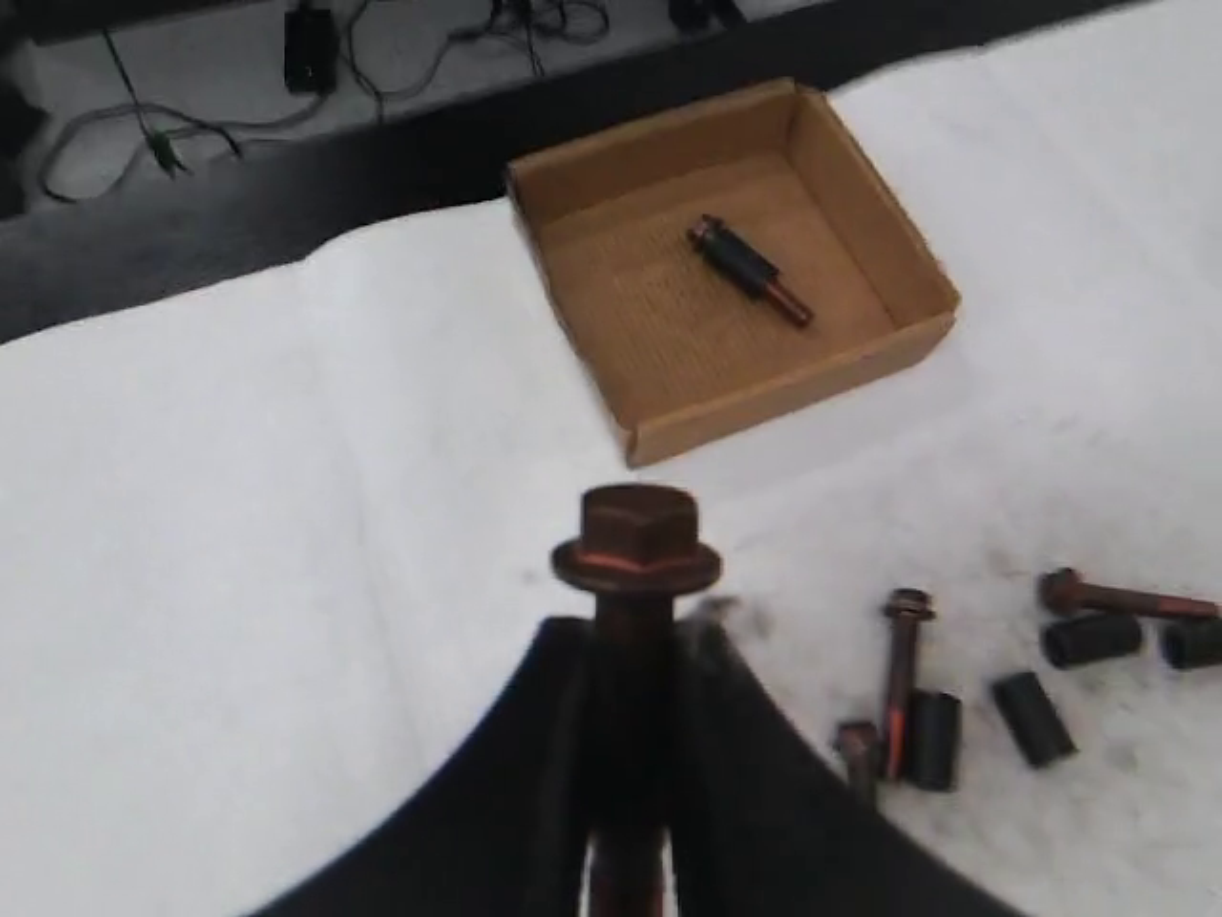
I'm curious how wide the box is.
About 6.1in across.
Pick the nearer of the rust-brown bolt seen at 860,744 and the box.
That would be the rust-brown bolt.
